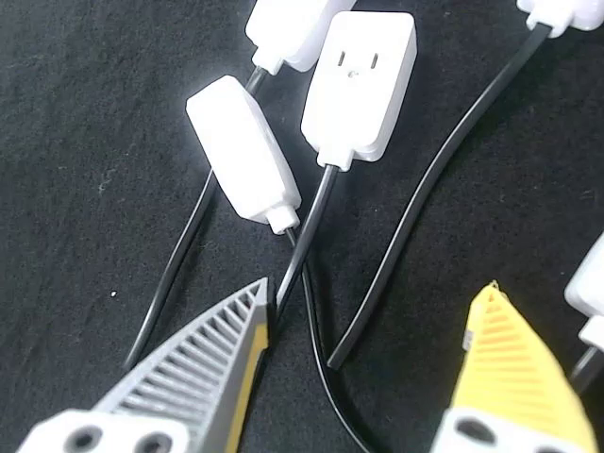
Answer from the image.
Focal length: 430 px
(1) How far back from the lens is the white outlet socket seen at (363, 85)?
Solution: 0.15m
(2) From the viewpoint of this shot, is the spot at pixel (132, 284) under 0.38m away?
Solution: yes
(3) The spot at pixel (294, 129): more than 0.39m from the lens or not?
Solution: no
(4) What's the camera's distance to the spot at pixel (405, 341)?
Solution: 0.14m
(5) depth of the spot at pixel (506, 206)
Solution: 0.14m
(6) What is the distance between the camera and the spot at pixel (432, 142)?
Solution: 0.15m
